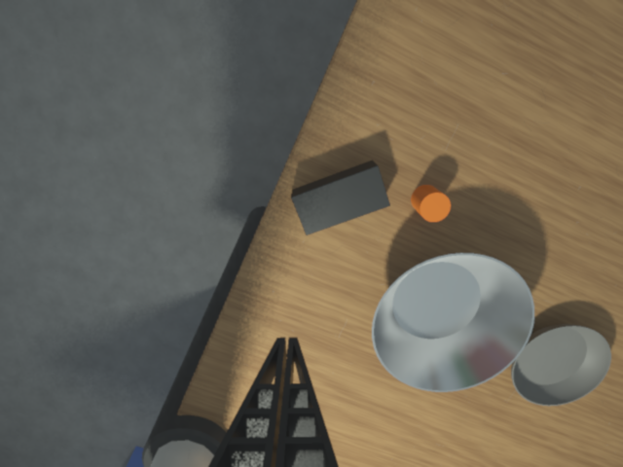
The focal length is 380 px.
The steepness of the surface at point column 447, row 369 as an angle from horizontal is 59°.
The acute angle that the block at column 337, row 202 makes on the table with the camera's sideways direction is 20°.
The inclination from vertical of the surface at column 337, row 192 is 90°.
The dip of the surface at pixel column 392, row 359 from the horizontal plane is 60°.
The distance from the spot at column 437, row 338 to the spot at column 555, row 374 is 0.132 m.
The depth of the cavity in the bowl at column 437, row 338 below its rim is 0.041 m.
